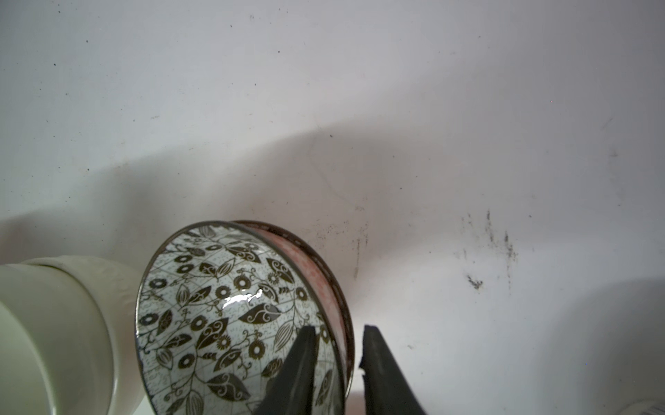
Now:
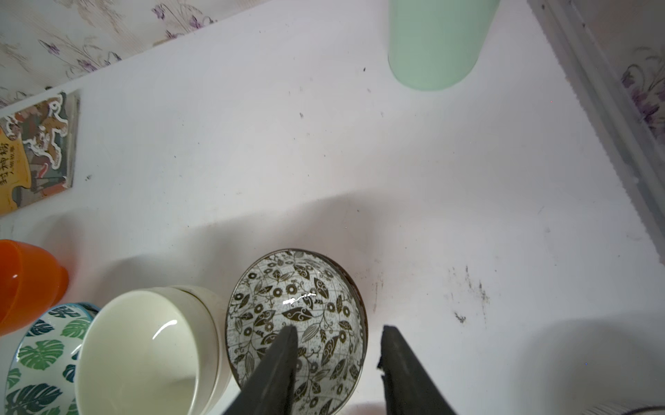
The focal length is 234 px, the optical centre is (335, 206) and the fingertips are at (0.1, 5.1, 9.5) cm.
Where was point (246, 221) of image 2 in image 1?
[170, 158]
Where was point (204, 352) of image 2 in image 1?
[72, 383]
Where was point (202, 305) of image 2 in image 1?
[84, 292]
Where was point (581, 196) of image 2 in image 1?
out of view
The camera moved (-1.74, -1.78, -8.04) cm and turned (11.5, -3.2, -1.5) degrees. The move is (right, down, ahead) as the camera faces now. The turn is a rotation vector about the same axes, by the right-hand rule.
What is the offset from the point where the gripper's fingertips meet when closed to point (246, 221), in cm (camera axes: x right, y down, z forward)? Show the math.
Same point in image 1: (170, 158)
Lens distortion: small
With the camera's turn undone = (170, 158) rotated by (-11.5, 3.2, 1.5) degrees = (193, 203)
Shift in x = 193 − 246 = -53 px
Pixels from centre = 193 − 335 = -142 px
Depth = (focal length × move right − pixels from centre × move ahead) / shift = (234 × (-1.74) − (-142) × (-8.04)) / (-53) = (-407.16 − 1141.68) / (-53) = -1548.84 / (-53) = 29.2 cm
Right of the camera = (x − centre x) × depth / focal length = (246 − 335) × 29.2 / 234 = -11.1 cm
Down from the camera = (y − centre y) × depth / focal length = (221 − 206) × 29.2 / 234 = 1.9 cm
From the fingertips = (right, down, depth) − fingertips = (-11.1, 1.9, 29.2) − (0.1, 5.1, 9.5) = (-11.2, -3.2, 19.7) cm
Between the fingers? no
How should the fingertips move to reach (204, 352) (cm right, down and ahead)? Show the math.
Same point in image 1: (72, 383)
Lens distortion: small
With the camera's turn undone = (72, 383) rotated by (-11.5, 3.2, 1.5) degrees = (49, 446)
Shift in x = 49 − 204 = -155 px
Pixels from centre = 49 − 335 = -286 px
Depth = (focal length × move right − pixels from centre × move ahead) / shift = (234 × (-1.74) − (-286) × (-8.04)) / (-155) = (-407.16 − 2299.44) / (-155) = -2706.6 / (-155) = 17.5 cm
Right of the camera ≈ -9.8 cm
Down from the camera ≈ 10.3 cm
From the fingertips = (right, down, depth) − fingertips = (-9.8, 10.3, 17.5) − (0.1, 5.1, 9.5) = (-9.9, 5.2, 8.0) cm
Between the fingers? no
